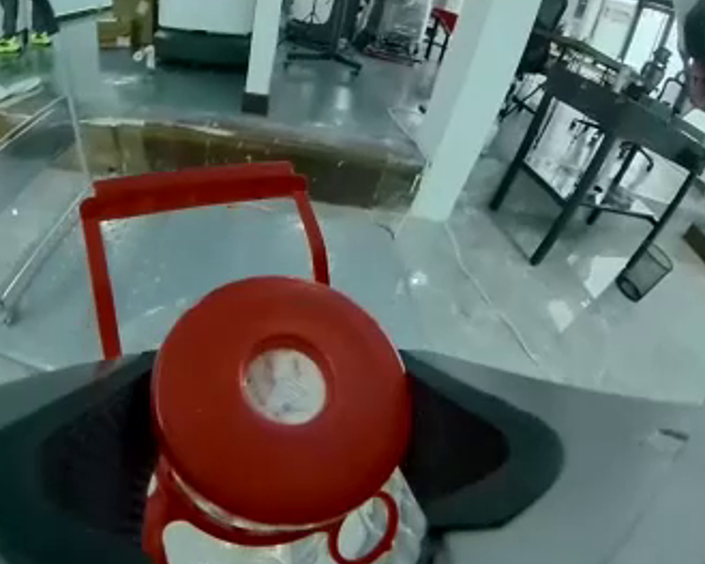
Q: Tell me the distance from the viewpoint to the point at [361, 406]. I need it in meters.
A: 0.08
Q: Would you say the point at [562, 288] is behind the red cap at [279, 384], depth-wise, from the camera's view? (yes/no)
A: Yes.
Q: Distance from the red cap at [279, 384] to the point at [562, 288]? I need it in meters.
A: 1.82
